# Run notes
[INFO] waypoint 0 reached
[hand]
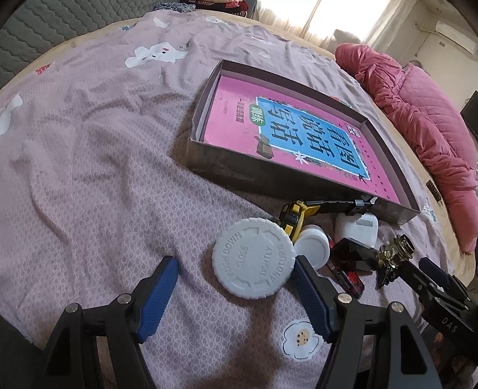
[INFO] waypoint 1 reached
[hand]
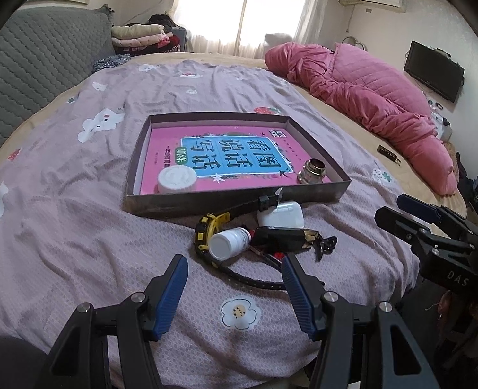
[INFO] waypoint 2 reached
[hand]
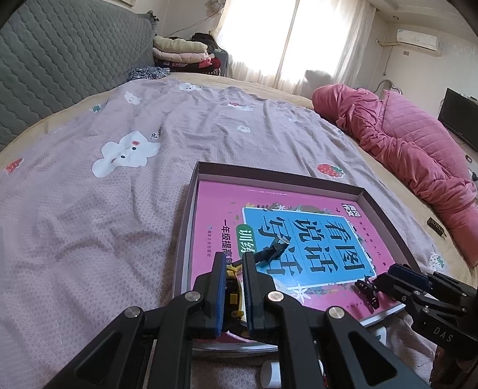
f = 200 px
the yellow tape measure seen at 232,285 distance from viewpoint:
118 millimetres.
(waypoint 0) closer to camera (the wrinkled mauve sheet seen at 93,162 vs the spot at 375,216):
The wrinkled mauve sheet seen at 93,162.
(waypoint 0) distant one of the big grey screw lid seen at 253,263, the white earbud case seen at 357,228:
The white earbud case.
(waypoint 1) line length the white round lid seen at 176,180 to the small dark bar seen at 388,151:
634 millimetres.
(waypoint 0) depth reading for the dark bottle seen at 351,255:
136 millimetres.
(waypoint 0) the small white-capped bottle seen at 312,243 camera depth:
119 millimetres.
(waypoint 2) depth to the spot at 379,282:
155 millimetres.
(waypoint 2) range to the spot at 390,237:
240 millimetres.
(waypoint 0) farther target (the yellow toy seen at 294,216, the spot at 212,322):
The yellow toy seen at 294,216.
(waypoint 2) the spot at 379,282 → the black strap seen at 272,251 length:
128 millimetres.
